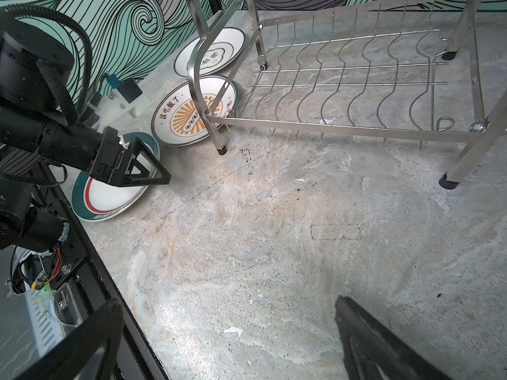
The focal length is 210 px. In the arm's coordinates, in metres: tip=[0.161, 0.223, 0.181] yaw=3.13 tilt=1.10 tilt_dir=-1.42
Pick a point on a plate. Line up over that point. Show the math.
Plate: pixel (99, 201)
Going straight down, the gripper lands at: (275, 330)
Gap right in the image ≈ -0.319 m
Gap up in the image ≈ 0.211 m
Image right, in the arm's axes = (cos(yaw), sin(yaw)) = (cos(3.13), sin(3.13)) = (-1.000, 0.012)
Image up, in the arm's axes = (-sin(yaw), cos(yaw)) = (-0.012, -1.000)
Move = gap right × image right + gap up × image up = -0.319 × (-1.000, 0.012) + 0.211 × (-0.012, -1.000) = (0.316, -0.215) m
New position = tip + move = (0.161, 0.223) + (0.316, -0.215) = (0.477, 0.008) m
Length of the move = √(0.316² + (-0.215)²) = 0.382 m
Already lined up (within 0.02 m)? 0.382 ≥ 0.02, so no
